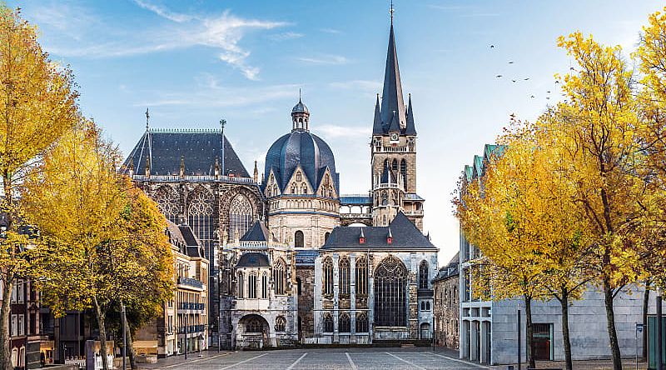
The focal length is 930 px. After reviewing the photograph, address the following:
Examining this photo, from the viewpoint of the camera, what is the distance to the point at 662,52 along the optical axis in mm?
24688

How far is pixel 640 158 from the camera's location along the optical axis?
87.0 feet

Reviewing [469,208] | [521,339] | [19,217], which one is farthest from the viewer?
[521,339]

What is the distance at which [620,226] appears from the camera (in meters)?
28.1

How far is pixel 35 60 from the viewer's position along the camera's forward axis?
109 feet

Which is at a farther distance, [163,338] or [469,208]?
[163,338]

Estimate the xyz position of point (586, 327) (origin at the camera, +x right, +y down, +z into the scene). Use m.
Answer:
(14.34, 8.03, 52.66)

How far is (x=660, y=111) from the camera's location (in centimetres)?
2477

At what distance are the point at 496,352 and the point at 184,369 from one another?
1790 centimetres

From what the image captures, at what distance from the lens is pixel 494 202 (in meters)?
40.8

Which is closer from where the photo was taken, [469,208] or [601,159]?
[601,159]

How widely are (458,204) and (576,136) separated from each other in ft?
52.6

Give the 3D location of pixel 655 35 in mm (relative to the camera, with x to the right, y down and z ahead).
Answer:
(8574, -3972, 24734)

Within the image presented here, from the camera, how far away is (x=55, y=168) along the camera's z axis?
36.2 m

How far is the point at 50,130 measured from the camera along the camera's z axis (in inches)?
1283

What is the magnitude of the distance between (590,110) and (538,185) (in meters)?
5.74

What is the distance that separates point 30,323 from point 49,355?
176 inches

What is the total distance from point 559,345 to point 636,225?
93.1ft

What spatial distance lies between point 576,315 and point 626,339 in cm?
310

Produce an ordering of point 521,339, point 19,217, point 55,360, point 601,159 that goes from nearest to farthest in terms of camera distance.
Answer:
1. point 601,159
2. point 19,217
3. point 521,339
4. point 55,360

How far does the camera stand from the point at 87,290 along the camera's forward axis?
41344 mm

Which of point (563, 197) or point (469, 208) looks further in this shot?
point (469, 208)

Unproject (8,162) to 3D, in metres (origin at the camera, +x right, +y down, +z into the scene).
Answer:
(-11.20, -0.79, 32.16)
